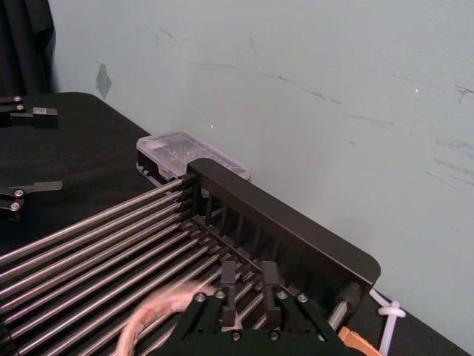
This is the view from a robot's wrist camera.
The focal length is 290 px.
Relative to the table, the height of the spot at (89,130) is zero centimetres.
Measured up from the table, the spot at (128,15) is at nineteen centimetres.
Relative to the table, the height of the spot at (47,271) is four centimetres.
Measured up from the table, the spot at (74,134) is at zero centimetres.
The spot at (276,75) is eighteen centimetres above the table.
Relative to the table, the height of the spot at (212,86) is thirteen centimetres.
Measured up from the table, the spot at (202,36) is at nineteen centimetres.
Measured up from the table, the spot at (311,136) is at thirteen centimetres.
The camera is twenty-five centimetres above the table.
